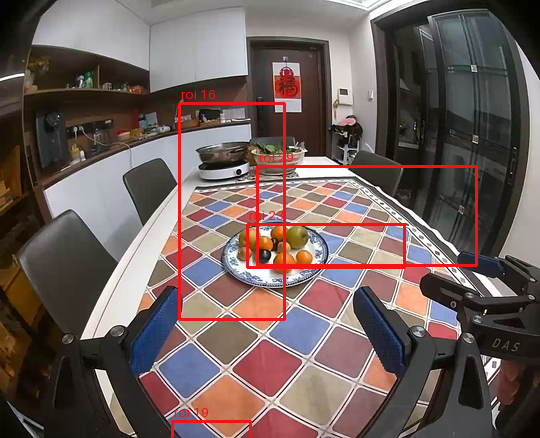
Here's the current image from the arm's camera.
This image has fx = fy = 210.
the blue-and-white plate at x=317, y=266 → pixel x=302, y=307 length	91 mm
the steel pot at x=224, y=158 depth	869 mm
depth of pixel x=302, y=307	314 mm
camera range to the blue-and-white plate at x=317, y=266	376 mm
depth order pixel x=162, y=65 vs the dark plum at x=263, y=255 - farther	Pixel x=162, y=65
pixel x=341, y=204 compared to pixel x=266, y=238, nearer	Pixel x=266, y=238
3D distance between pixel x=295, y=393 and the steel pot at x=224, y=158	877 mm
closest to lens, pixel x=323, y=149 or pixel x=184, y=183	Pixel x=184, y=183
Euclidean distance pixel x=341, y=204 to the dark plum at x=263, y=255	366 mm
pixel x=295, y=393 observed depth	193 mm
